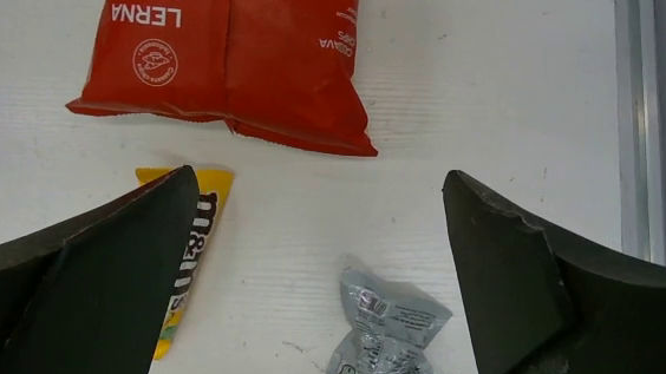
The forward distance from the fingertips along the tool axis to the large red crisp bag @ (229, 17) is 120 mm.
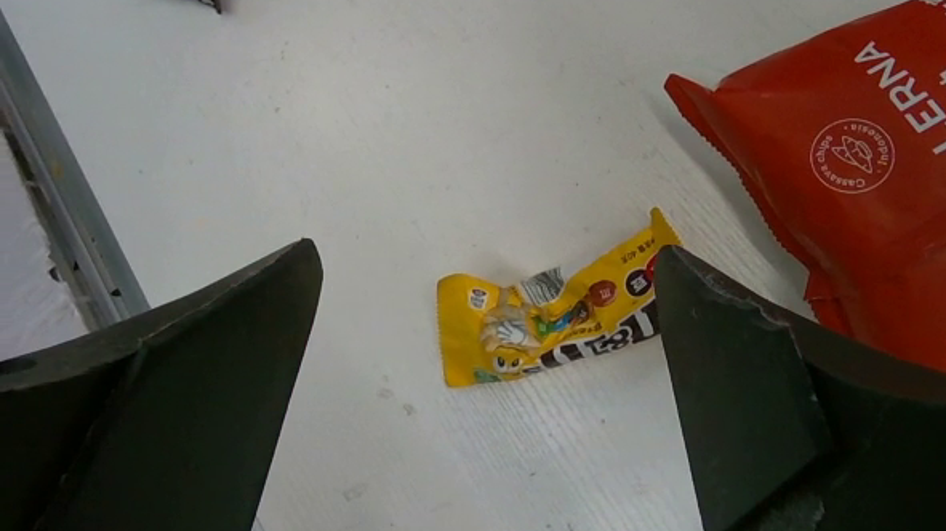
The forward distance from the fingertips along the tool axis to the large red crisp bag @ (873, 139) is 66 mm.
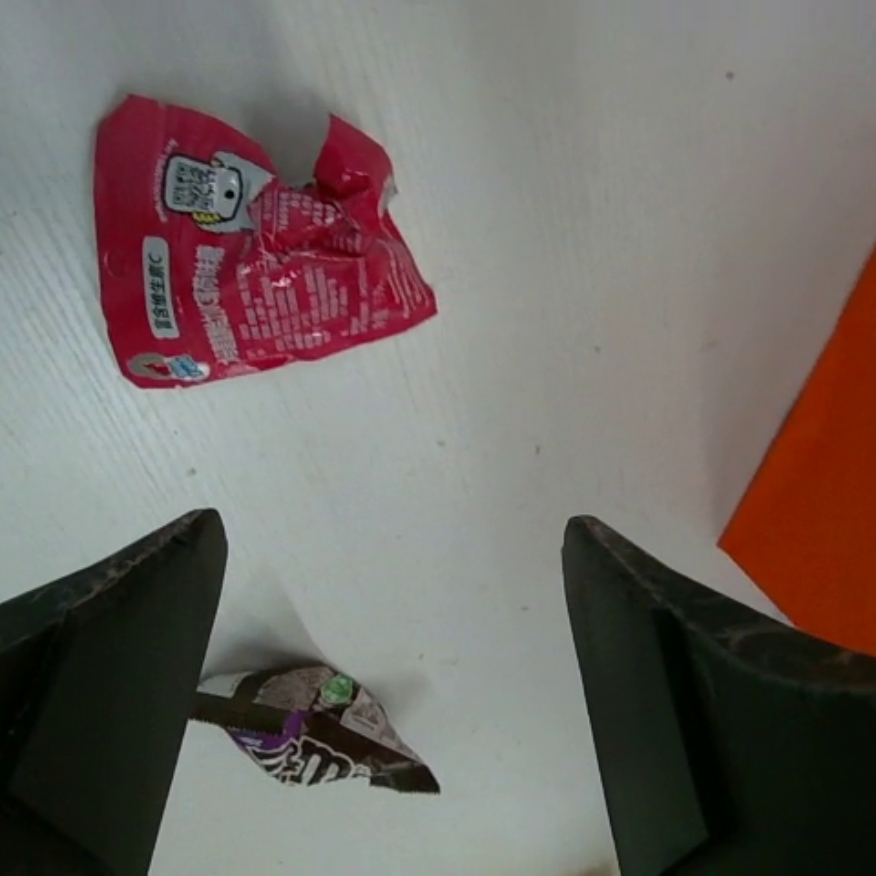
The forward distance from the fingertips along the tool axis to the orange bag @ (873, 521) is 68 mm.
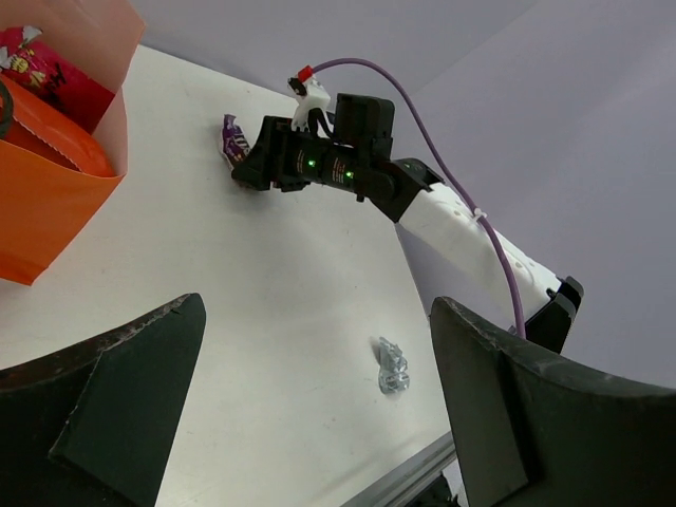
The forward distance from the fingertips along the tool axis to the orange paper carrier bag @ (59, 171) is 84 mm.
